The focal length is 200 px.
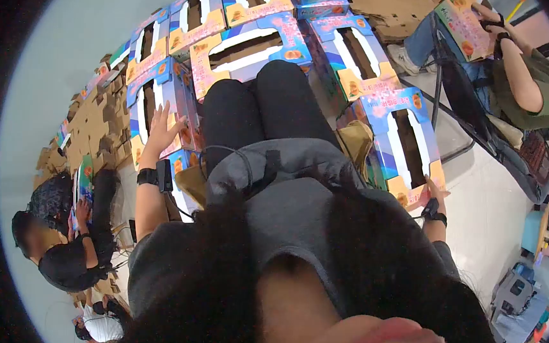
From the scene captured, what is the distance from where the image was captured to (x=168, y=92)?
0.608 metres

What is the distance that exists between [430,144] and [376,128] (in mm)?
217

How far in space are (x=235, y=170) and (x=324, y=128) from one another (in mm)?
239

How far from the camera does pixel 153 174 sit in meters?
0.376

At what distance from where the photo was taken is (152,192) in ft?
1.168

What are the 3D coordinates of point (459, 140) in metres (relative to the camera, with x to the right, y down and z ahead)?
(1.175, -0.219, 0.823)

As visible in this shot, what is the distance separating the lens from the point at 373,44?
0.583 m

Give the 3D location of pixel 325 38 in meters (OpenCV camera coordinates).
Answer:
(0.181, -0.519, 0.612)

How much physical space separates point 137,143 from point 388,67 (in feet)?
3.264

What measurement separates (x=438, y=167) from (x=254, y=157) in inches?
24.02

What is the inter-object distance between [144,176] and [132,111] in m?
0.455

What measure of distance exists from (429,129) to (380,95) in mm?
217

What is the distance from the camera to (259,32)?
551mm

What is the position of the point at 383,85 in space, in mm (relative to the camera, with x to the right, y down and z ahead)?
(397, -326, 595)

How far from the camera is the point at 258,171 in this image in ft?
1.441

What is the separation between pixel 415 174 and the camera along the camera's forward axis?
518mm

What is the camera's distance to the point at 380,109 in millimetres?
513

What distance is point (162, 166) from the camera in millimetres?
371
